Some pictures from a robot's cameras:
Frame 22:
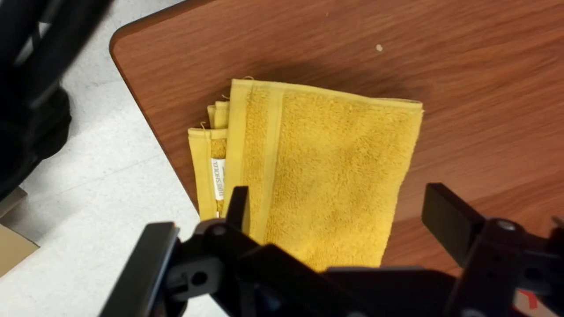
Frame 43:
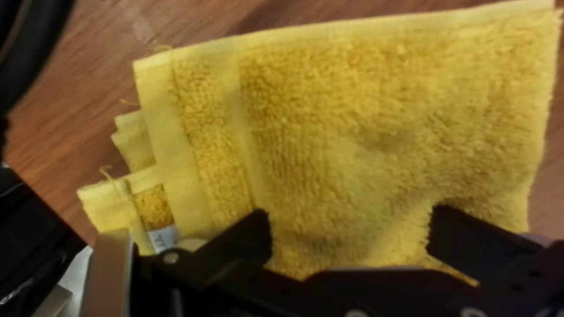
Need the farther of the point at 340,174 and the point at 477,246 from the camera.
the point at 340,174
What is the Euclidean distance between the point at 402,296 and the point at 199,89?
3.9 inches
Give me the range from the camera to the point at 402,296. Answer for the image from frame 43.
3.4 inches
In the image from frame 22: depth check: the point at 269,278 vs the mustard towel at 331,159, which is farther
the mustard towel at 331,159
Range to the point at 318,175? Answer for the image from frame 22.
10.2 inches
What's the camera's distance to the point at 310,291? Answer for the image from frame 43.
3.1 inches
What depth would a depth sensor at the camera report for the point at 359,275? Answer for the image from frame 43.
3.7 inches
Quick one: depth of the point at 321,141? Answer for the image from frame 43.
5.0 inches
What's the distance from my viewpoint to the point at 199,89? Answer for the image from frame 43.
5.0 inches
